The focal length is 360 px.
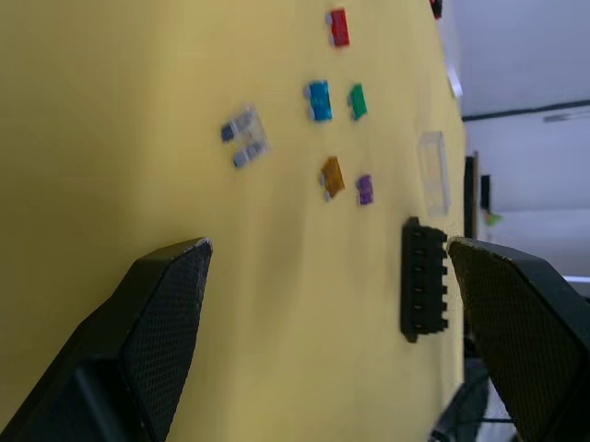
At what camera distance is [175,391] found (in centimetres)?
7.3

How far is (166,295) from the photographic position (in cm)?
6.9

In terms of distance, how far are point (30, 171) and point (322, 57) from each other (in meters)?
0.153

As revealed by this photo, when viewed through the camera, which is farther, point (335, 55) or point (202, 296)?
point (335, 55)

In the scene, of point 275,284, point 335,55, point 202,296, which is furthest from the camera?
point 335,55

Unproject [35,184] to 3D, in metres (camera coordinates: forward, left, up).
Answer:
(0.073, 0.052, 0.006)

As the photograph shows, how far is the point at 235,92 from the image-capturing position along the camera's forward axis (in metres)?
0.126

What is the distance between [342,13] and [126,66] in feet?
0.487

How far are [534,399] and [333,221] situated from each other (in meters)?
0.137

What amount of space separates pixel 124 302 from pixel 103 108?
49 millimetres

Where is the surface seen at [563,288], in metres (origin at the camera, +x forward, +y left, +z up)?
(0.064, -0.050, -0.014)

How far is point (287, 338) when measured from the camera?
0.151 m

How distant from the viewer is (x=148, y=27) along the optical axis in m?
0.097

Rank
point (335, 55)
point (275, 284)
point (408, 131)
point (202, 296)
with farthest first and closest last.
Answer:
point (408, 131)
point (335, 55)
point (275, 284)
point (202, 296)

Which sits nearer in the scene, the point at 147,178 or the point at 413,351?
the point at 147,178

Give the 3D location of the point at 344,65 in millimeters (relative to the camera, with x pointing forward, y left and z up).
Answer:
(213, -32, 88)

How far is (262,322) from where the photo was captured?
5.34 inches

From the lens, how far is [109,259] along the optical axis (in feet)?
0.278

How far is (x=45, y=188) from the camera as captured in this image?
7.4 centimetres

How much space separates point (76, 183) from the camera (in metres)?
0.080

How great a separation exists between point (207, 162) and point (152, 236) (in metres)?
0.031

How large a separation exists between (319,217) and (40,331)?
0.129m

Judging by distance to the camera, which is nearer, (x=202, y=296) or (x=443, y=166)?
(x=202, y=296)
